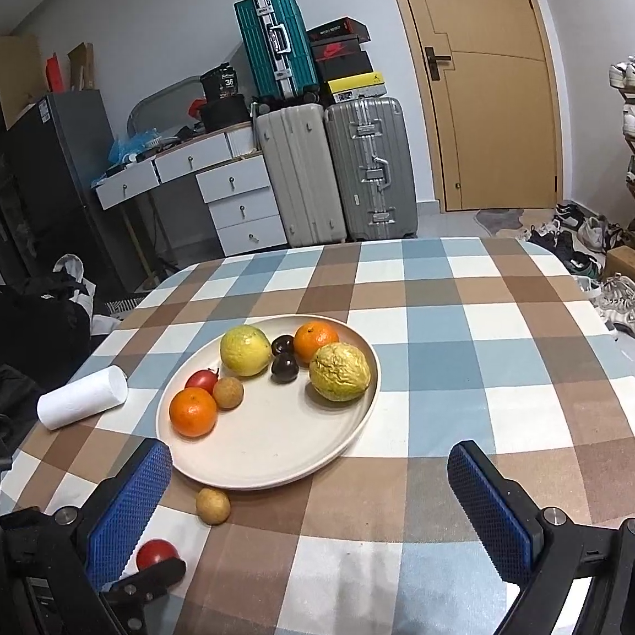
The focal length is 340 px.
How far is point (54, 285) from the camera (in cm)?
73.5
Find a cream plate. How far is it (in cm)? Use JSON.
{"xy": [283, 431], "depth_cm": 26.7}
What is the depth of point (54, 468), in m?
0.283
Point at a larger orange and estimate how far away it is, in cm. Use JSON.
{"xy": [191, 408], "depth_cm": 26.3}
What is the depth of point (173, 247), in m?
2.088
